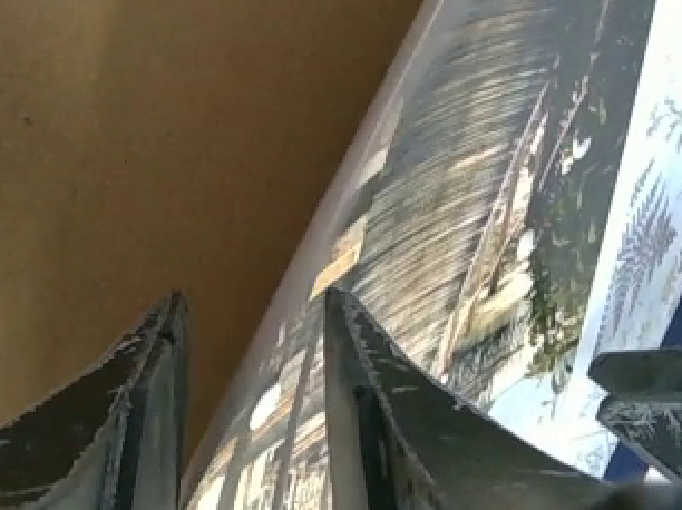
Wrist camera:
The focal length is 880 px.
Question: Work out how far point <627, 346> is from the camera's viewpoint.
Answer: 454 mm

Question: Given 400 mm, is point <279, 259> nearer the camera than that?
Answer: Yes

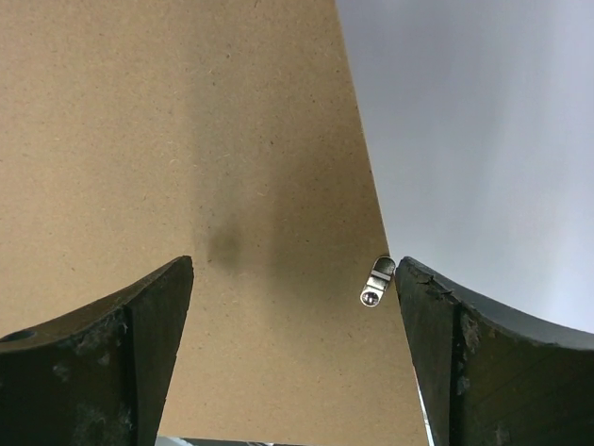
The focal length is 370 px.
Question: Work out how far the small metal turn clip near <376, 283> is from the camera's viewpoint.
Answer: 142 mm

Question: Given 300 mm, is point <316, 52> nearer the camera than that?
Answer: Yes

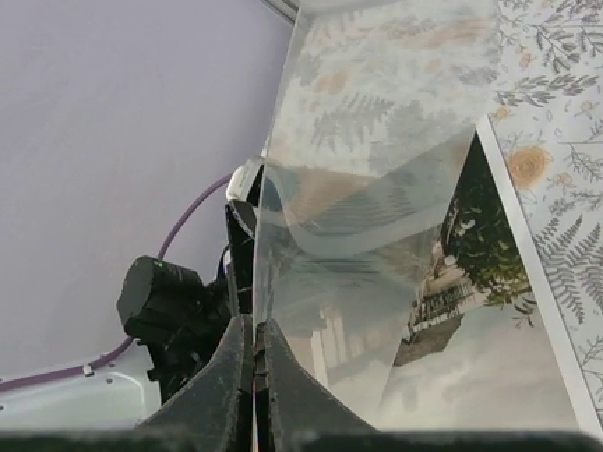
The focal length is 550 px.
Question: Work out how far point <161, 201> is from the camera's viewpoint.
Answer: 910 mm

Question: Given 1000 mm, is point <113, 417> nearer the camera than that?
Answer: Yes

